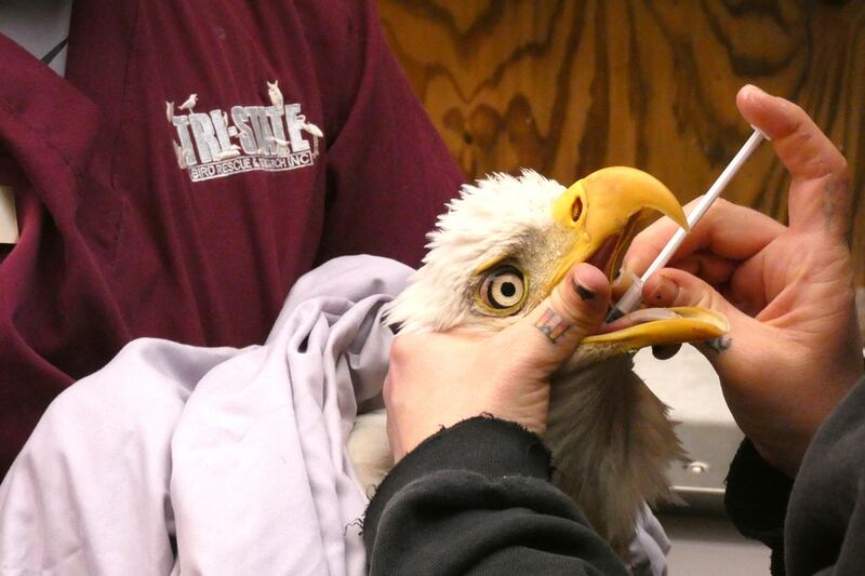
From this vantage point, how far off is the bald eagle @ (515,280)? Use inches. 26.5 inches
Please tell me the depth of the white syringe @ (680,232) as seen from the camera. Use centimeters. 69.9 centimeters
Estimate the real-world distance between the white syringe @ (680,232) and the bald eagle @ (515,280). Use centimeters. 8.1 centimeters
